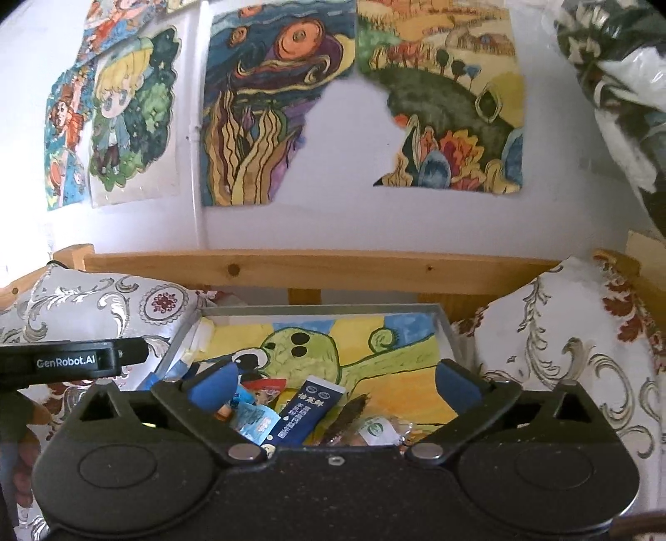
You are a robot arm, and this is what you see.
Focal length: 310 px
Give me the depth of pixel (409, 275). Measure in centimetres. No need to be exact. About 41 cm.
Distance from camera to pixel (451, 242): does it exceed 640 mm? No.
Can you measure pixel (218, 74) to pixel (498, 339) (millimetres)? About 560 mm.
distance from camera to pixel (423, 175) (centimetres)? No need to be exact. About 43 cm.
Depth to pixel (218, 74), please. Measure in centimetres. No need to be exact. About 40 cm.
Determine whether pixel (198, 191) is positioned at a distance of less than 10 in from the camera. No.
